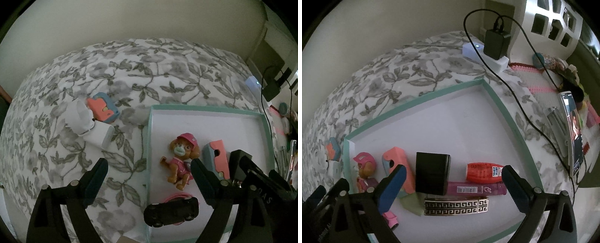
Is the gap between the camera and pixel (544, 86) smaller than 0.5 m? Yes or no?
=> yes
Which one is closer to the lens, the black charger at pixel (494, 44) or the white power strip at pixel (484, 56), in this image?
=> black charger
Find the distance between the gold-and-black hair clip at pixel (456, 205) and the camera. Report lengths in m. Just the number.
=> 0.115
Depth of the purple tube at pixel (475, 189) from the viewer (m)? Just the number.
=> 0.134
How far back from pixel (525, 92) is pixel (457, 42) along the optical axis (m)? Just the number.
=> 0.086
